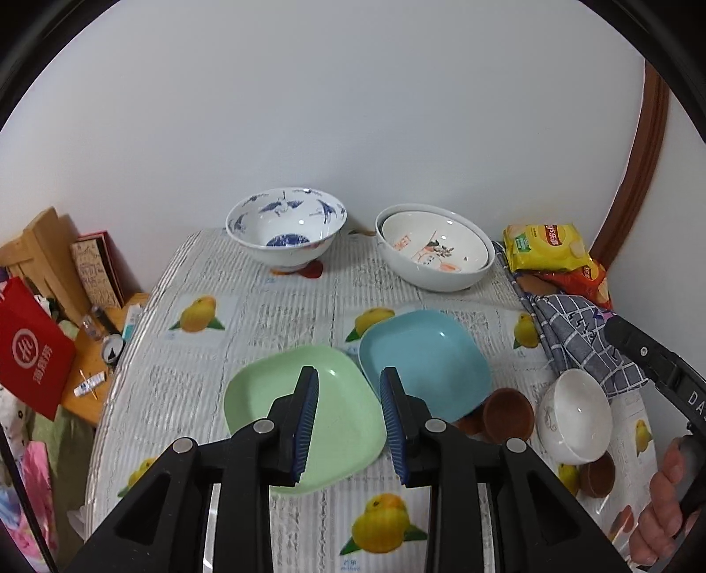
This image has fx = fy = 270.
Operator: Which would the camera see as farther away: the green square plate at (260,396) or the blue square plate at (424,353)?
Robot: blue square plate
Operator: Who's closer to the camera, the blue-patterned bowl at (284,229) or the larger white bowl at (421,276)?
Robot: larger white bowl
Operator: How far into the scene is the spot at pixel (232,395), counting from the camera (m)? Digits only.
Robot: 0.243
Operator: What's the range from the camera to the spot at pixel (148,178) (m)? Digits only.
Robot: 0.394
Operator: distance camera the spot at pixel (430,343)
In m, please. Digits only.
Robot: 0.330
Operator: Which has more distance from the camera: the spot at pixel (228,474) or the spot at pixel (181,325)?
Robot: spot at pixel (181,325)
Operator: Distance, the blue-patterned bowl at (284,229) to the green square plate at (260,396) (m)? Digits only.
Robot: 0.295
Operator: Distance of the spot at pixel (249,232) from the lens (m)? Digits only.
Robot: 0.411
